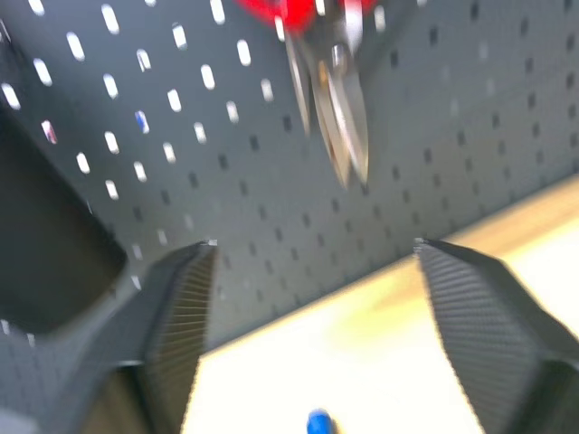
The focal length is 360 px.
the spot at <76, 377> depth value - 58 mm
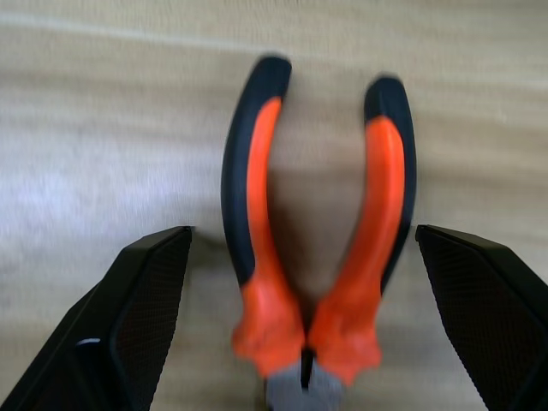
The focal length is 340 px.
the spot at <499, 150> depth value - 122 mm
